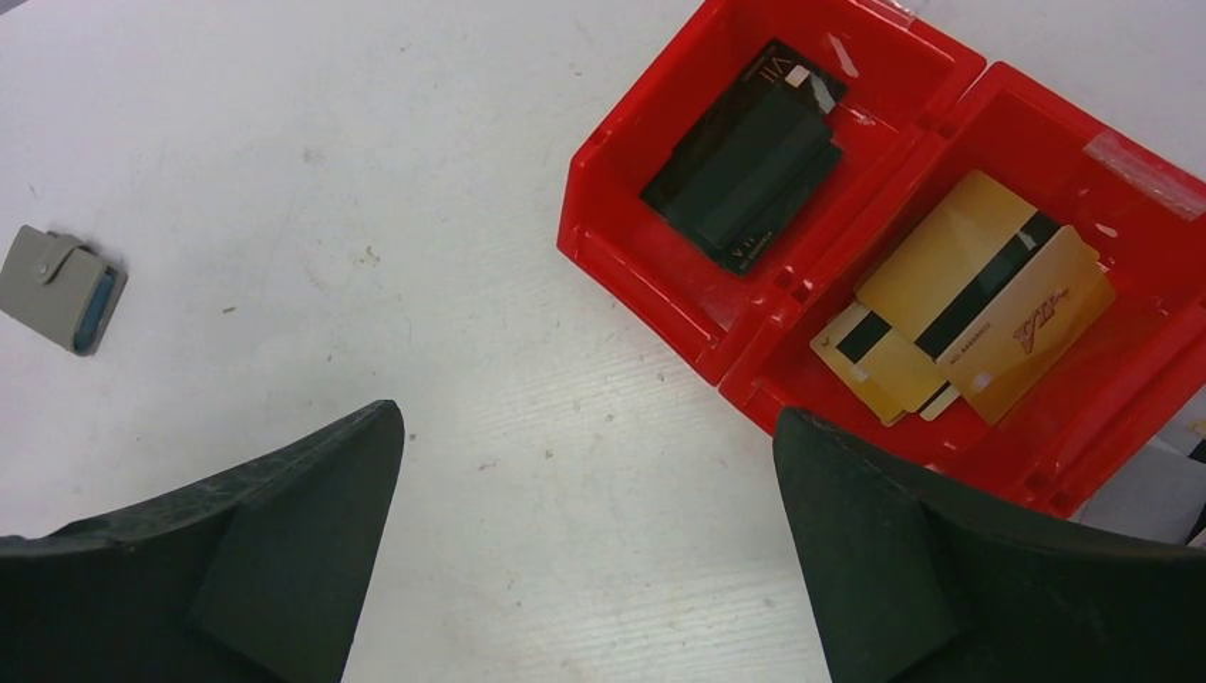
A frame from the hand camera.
Does hugging the right side of the frame give less or more clearance from the stitched taupe card holder at x=60, y=283 than hugging the left side? more
Relative to the red plastic tray at x=923, y=128, is steering to the left a move toward or away from it? away from
